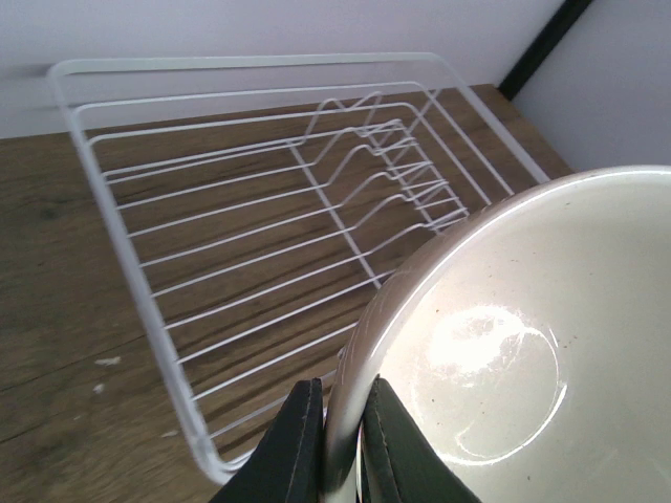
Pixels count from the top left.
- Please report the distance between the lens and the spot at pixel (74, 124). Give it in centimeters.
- around 27 centimeters
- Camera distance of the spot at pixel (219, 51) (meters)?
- around 0.41 meters
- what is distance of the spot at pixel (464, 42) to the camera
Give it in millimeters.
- around 608 millimeters
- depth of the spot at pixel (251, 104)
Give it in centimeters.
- around 49 centimeters
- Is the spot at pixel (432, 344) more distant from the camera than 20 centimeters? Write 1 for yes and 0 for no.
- 0
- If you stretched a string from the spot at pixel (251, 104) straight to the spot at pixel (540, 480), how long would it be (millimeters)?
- around 471 millimeters
